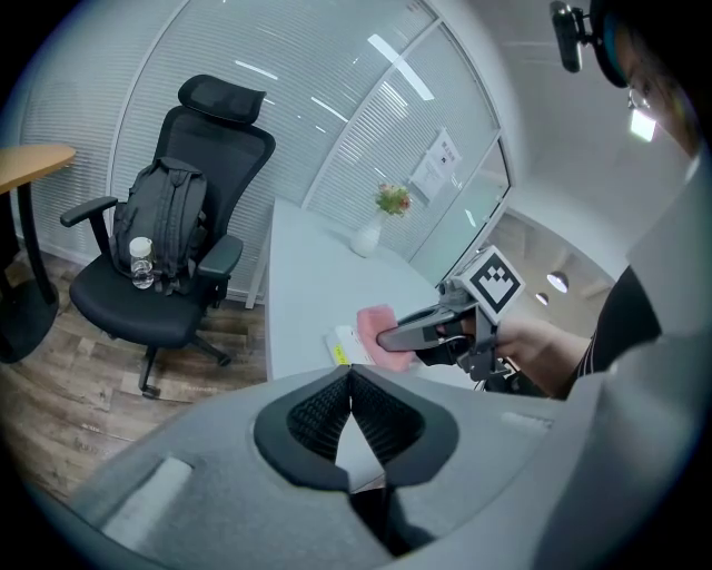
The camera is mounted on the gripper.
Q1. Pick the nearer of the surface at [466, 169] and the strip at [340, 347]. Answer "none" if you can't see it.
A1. The strip at [340, 347].

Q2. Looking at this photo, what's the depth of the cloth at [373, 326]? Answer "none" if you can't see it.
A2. Approximately 226 mm.

